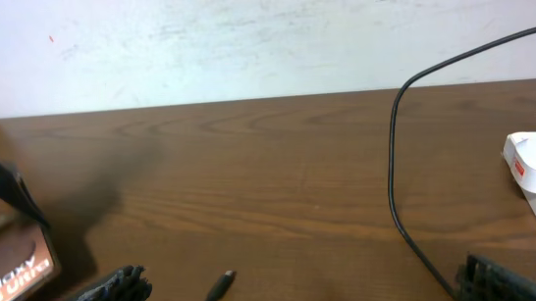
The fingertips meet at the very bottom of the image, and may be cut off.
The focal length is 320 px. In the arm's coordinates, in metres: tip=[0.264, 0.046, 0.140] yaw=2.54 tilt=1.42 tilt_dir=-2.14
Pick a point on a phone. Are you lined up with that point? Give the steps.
Phone: at (10, 279)
Going straight down, the gripper lands: below the picture
Offset right in the picture ≈ -0.282 m
Offset up in the picture ≈ 0.123 m
Picture right, in the arm's axes = (cos(yaw), sin(yaw)) = (cos(2.54), sin(2.54)) = (-0.824, 0.566)
Picture up, in the arm's axes = (-sin(yaw), cos(yaw)) = (-0.566, -0.824)
Move = offset right × picture right + offset up × picture up = -0.282 × (-0.824, 0.566) + 0.123 × (-0.566, -0.824) = (0.163, -0.261) m
Goal = tip + move = (0.264, 0.046) + (0.163, -0.261) = (0.427, -0.215) m
Length of the move = √(0.163² + (-0.261)²) = 0.308 m
Lined up (within 0.02 m)? 0.308 ≥ 0.02, so no
